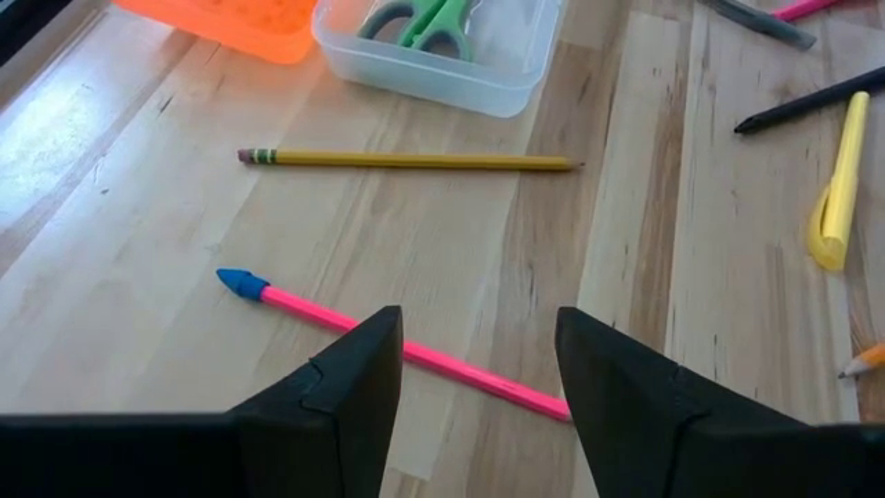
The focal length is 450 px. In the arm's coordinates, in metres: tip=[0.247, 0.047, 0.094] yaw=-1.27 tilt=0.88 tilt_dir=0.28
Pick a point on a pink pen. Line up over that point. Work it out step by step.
Pink pen: pixel (415, 353)
Where the gripper would land: (464, 411)
Error right in the picture ≈ -0.021 m
Error up in the picture ≈ 0.023 m
Picture right, in the arm's axes = (cos(yaw), sin(yaw)) = (cos(-1.27), sin(-1.27)) = (0.296, -0.955)
Picture up, in the arm's axes = (-sin(yaw), cos(yaw)) = (0.955, 0.296)
Move = error right × picture right + error up × picture up = -0.021 × (0.296, -0.955) + 0.023 × (0.955, 0.296) = (0.016, 0.027) m
Target = tip + move = (0.247, 0.047) + (0.016, 0.027) = (0.263, 0.074) m
Length of the move = √(0.016² + 0.027²) = 0.031 m
Lined up before moving (within 0.02 m)? 0.031 ≥ 0.02, so no
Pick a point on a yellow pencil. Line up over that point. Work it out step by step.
Yellow pencil: pixel (408, 161)
Where the gripper would land: (464, 411)
Error right in the picture ≈ -0.028 m
Error up in the picture ≈ 0.129 m
Picture right, in the arm's axes = (cos(yaw), sin(yaw)) = (cos(-1.27), sin(-1.27)) = (0.296, -0.955)
Picture up, in the arm's axes = (-sin(yaw), cos(yaw)) = (0.955, 0.296)
Move = error right × picture right + error up × picture up = -0.028 × (0.296, -0.955) + 0.129 × (0.955, 0.296) = (0.115, 0.065) m
Target = tip + move = (0.247, 0.047) + (0.115, 0.065) = (0.362, 0.112) m
Length of the move = √(0.115² + 0.065²) = 0.132 m
Lined up before moving (within 0.02 m)? 0.132 ≥ 0.02, so no
